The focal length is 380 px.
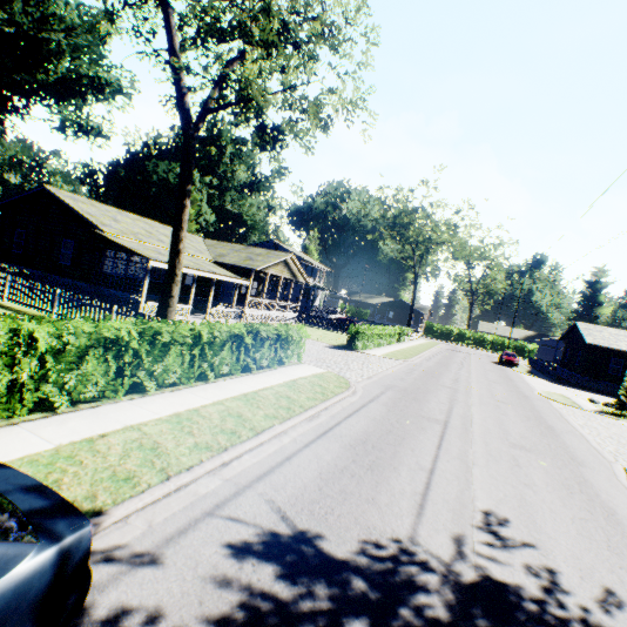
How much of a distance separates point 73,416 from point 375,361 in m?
18.8

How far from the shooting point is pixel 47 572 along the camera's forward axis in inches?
109

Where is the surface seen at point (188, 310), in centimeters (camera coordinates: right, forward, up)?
(-843, 2571, 20)

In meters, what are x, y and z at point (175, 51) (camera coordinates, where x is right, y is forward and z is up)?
(-5.11, 14.13, 9.76)

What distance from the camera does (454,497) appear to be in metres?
7.47

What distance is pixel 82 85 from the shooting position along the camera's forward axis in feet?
143

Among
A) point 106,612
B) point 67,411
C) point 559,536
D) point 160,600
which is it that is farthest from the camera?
point 67,411

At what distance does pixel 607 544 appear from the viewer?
22.4 feet

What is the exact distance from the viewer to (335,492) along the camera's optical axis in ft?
22.1

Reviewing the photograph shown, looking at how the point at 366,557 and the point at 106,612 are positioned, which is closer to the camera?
the point at 106,612

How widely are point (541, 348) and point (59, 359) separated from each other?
85282 mm

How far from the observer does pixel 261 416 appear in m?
9.56

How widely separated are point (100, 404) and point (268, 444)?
373 centimetres

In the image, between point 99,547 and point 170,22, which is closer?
point 99,547

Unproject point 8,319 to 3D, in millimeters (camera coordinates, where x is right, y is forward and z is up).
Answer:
(-5218, 6607, -111)

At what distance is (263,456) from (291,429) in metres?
1.87

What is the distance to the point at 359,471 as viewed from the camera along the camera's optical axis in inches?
306

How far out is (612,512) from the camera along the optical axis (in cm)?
830

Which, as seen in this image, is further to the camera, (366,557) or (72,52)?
(72,52)

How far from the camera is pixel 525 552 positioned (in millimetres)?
6021

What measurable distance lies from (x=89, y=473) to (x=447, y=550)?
550 cm

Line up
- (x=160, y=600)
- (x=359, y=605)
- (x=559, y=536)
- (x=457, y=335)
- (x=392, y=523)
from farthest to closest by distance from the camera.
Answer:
(x=457, y=335), (x=559, y=536), (x=392, y=523), (x=359, y=605), (x=160, y=600)

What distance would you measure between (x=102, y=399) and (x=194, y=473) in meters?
3.94
